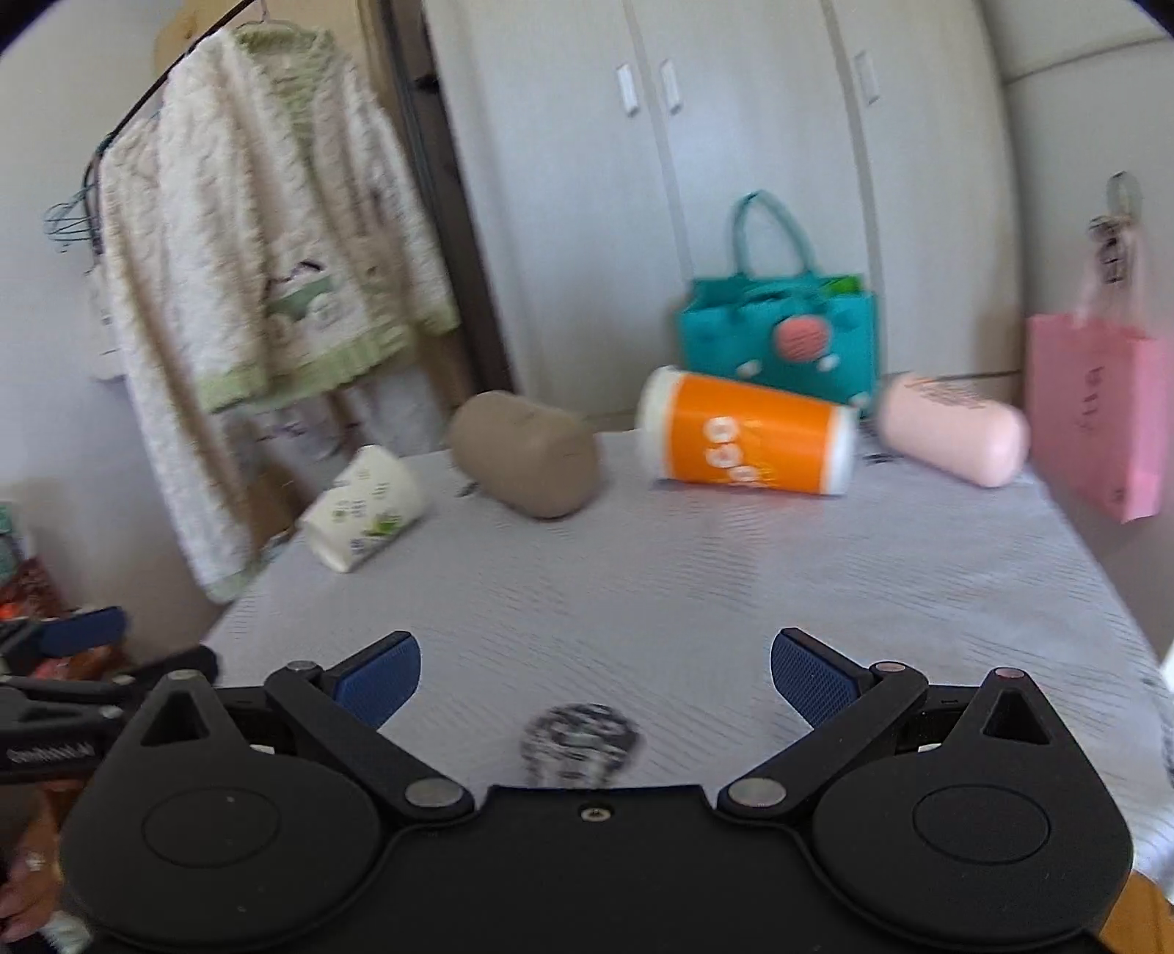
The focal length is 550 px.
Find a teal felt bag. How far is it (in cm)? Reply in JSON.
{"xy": [800, 332], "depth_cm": 69.3}
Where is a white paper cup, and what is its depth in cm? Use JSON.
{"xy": [376, 498], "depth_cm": 37.3}
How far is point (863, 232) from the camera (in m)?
0.790
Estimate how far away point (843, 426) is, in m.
0.311
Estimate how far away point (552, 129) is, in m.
0.764
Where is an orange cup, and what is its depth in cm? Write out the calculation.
Pixel: (703, 428)
Edges: (739, 485), (752, 385)
Apparent size = √((752 − 739)² + (485 − 385)²) = 101 px
Real size ≈ 6.6 cm
Depth = focal length × real size / apparent size = 550 × 6.6 / 101 = 35.9 cm
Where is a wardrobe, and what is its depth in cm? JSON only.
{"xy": [613, 127], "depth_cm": 75.3}
